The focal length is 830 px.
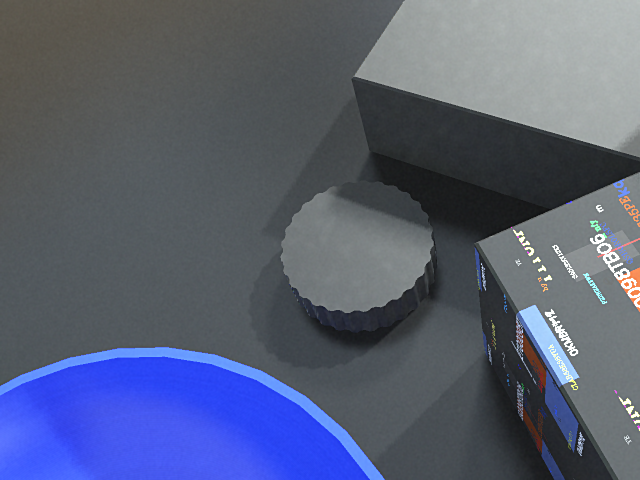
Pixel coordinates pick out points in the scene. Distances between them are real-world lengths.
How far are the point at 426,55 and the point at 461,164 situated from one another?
0.135 feet

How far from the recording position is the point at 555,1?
0.291 m

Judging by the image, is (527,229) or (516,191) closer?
(527,229)

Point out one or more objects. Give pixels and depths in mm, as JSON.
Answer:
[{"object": "cap", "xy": [360, 256], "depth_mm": 285}]

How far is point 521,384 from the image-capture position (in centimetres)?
23.4

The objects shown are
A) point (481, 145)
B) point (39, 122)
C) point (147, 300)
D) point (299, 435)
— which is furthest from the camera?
point (39, 122)

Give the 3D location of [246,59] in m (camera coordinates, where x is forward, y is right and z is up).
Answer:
(0.369, -0.033, 0.080)

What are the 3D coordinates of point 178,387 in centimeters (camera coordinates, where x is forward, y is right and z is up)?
(25.2, -4.3, -4.5)

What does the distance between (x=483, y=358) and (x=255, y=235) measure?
99 millimetres

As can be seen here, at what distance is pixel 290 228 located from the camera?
297 mm

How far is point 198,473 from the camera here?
0.257m

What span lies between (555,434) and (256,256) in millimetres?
135

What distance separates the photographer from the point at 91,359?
25.2 cm

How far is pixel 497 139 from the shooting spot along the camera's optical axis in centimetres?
27.8

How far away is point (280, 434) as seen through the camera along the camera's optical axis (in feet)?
0.788

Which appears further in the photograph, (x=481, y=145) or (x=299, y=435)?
(x=481, y=145)

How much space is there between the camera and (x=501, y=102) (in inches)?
10.72

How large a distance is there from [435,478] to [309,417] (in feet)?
0.171
